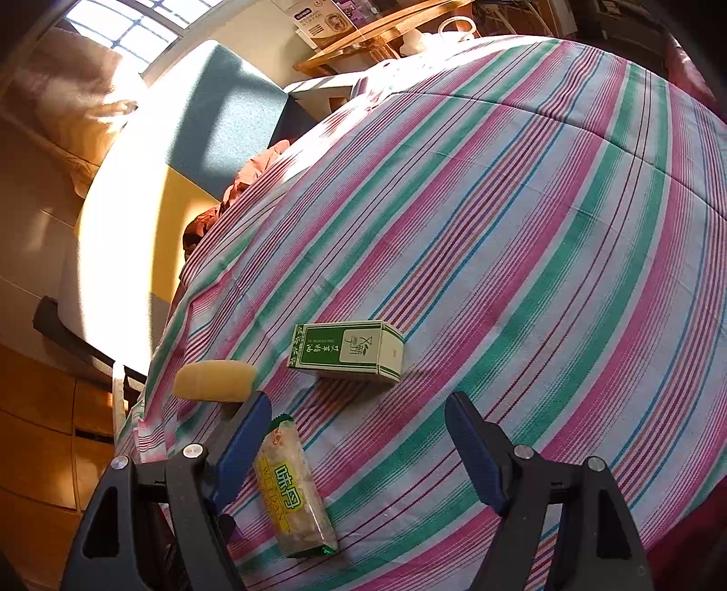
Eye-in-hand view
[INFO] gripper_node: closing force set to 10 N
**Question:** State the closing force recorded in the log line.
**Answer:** 10 N

**Question:** From the camera's point of view, how much farther is the spot at pixel (303,131) than the green box at pixel (347,350), in millimeters? Format: JSON
**Answer:** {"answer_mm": 520}

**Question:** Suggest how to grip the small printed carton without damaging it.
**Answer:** Gently, by its opposite sides

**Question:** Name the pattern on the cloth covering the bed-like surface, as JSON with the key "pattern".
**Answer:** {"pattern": "stripes"}

**Question:** Of the cracker packet at pixel (290,491) and the spot at pixel (258,396), which is a longer way from the camera? Format: JSON
**Answer:** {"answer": "cracker packet at pixel (290,491)"}

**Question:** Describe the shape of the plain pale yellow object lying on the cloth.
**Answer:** Oblong block with rounded ends

